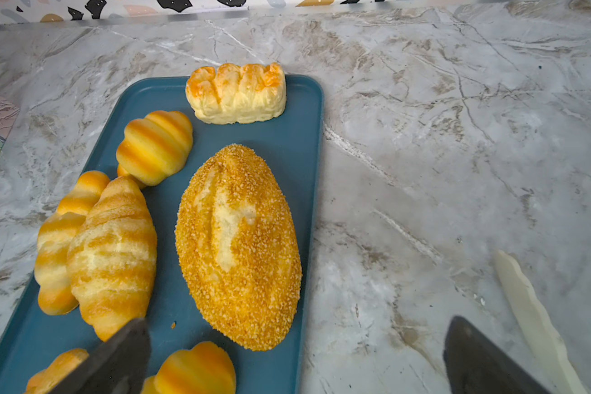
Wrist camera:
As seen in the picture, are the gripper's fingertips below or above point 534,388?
Above.

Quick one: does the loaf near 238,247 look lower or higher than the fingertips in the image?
Higher.

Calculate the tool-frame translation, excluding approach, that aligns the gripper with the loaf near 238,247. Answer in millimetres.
Left: 46 mm; down: 70 mm.

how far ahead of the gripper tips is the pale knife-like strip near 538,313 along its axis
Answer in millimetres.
Approx. 77 mm.

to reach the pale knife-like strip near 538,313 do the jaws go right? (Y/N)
Y.

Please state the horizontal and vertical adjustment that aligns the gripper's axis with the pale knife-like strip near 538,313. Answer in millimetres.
Right: 158 mm; down: 86 mm.

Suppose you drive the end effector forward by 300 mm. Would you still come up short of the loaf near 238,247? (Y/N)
N.

